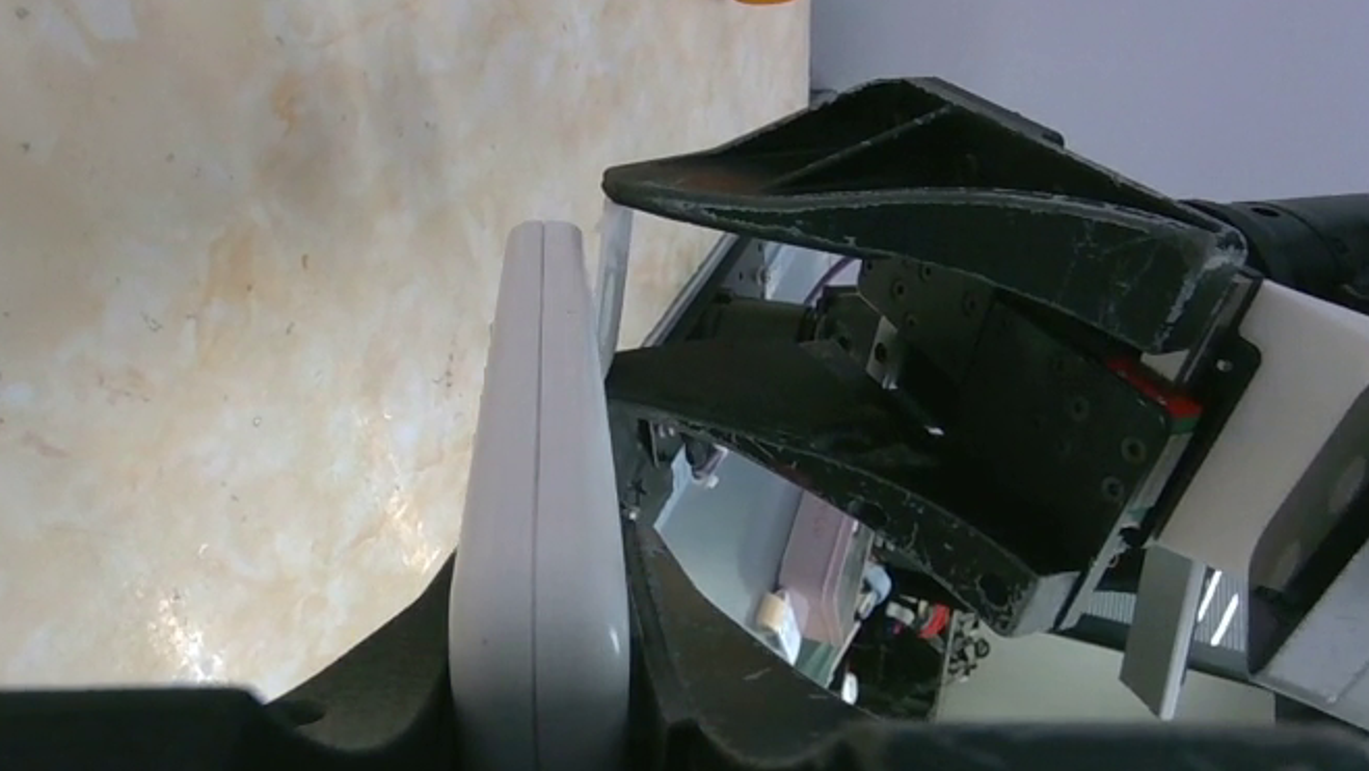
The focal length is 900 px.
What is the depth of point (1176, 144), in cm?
65.7
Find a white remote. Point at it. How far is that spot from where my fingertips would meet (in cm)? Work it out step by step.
Where the fingertips would meet: pixel (565, 543), depth ~ 14.9 cm
White remote: pixel (545, 553), depth ~ 8.8 cm
Ahead = object depth - fingertip depth = 8.8 - 14.9 = -6.1 cm
Right of the fingertips ~ -0.2 cm
Down from the fingertips ~ -0.7 cm
Total distance = sqrt(ahead**2 + right**2 + down**2) = sqrt((-6.1)**2 + (-0.2)**2 + (-0.7)**2) = 6.1 cm
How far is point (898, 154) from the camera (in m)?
0.206
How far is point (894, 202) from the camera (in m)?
0.182
